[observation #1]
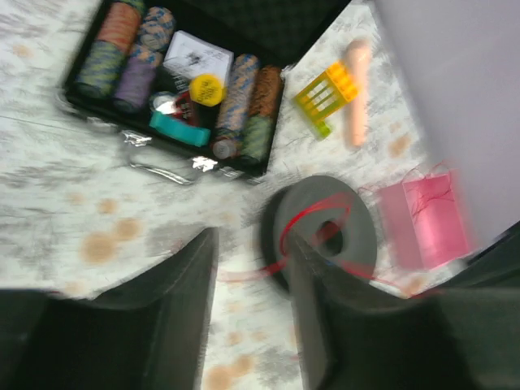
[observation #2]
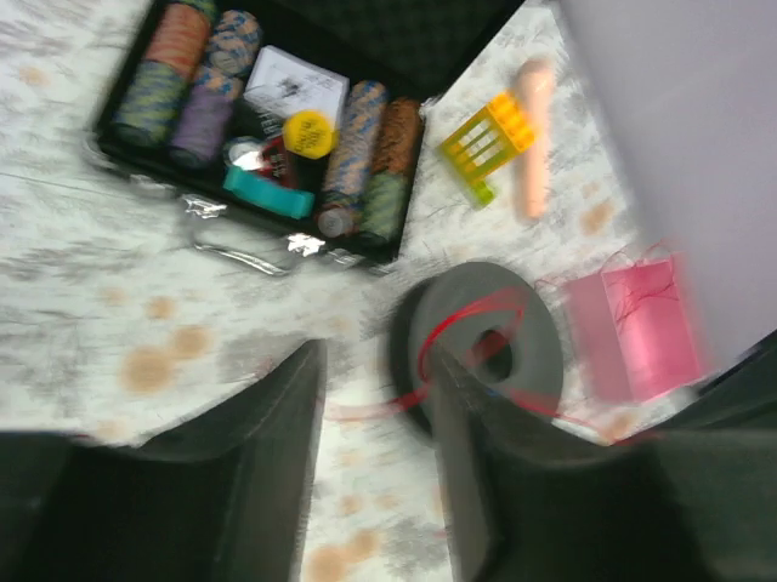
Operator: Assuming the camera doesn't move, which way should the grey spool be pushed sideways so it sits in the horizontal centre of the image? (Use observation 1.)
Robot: left
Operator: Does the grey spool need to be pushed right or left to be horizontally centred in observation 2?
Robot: left
